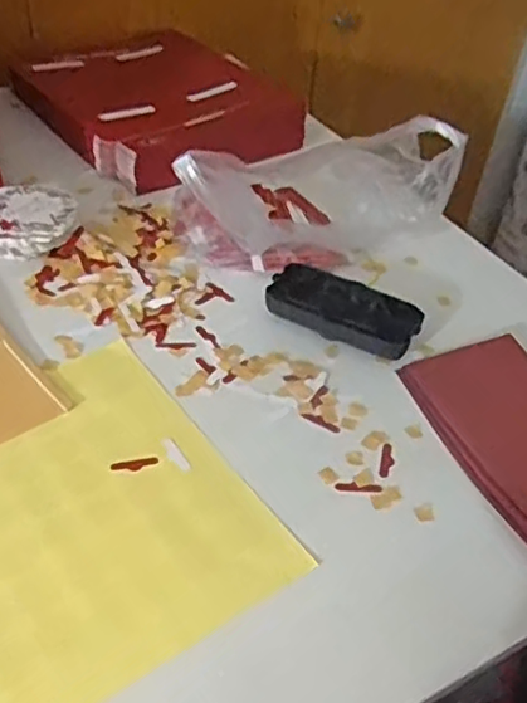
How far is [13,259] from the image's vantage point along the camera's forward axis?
582mm

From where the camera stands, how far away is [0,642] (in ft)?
1.162

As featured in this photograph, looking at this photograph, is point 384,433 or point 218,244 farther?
point 218,244

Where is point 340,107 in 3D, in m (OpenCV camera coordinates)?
(0.111, -0.353, 1.101)

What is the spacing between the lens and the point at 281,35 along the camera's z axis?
101.0cm

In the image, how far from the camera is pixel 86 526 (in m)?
0.407

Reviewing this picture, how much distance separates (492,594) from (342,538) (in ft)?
0.281

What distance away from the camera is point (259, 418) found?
1.589 ft

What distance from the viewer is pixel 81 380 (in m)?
0.493

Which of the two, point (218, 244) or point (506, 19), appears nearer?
point (218, 244)

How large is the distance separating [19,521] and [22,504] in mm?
11

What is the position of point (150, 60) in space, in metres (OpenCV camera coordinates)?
(-0.123, -0.313, 0.816)

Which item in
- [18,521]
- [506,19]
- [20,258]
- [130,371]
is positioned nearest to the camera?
[18,521]

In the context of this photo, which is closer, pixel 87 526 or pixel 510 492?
pixel 87 526

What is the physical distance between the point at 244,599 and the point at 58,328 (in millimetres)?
248

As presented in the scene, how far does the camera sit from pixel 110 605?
0.374 metres

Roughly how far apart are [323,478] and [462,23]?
3.466ft

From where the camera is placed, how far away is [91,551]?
1.297ft

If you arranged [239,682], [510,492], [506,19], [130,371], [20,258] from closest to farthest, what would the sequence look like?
[239,682] < [510,492] < [130,371] < [20,258] < [506,19]

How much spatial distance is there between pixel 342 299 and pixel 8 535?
29.9cm

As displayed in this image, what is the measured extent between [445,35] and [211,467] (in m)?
1.059

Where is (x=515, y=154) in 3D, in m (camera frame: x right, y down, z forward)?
(0.473, -0.369, 1.432)

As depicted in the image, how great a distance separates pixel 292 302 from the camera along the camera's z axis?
1.740 ft
